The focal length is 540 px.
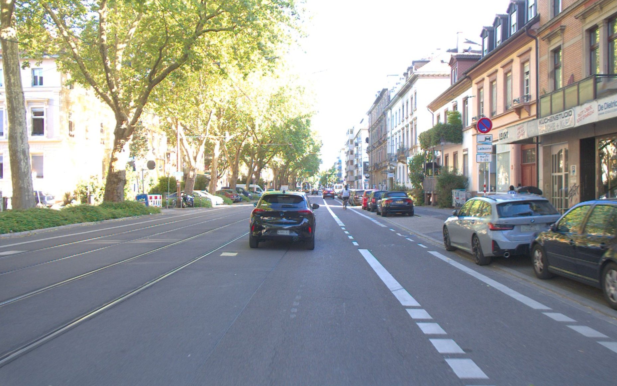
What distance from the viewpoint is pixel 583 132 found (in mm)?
20086

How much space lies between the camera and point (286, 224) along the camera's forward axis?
13.0m

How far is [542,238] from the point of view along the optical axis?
31.5 ft

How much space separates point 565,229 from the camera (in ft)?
28.6

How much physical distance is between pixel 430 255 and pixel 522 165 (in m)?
16.2

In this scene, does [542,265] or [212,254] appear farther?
[212,254]

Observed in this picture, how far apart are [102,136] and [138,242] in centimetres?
4519

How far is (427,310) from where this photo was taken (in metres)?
6.86

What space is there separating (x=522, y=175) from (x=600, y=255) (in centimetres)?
2045

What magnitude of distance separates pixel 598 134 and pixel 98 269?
17.2 m

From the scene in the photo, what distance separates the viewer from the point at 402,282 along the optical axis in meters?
9.00

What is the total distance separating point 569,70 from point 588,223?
1551 cm

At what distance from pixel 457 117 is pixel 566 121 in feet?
64.9

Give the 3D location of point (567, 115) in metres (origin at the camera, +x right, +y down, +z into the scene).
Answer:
(8.51, -2.42, 17.54)

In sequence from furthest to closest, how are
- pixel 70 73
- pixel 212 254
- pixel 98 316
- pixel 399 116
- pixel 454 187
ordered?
1. pixel 399 116
2. pixel 70 73
3. pixel 454 187
4. pixel 212 254
5. pixel 98 316

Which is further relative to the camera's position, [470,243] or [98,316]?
[470,243]

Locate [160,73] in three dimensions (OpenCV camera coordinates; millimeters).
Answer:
(-8115, -6262, 29465)

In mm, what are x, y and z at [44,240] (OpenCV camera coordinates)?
(-7817, 1342, 15993)

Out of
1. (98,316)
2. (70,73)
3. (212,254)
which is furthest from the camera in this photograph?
(70,73)

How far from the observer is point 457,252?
46.2ft

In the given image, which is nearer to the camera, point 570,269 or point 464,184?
point 570,269

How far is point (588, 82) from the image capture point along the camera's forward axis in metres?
17.3

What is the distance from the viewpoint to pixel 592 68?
19.9 m
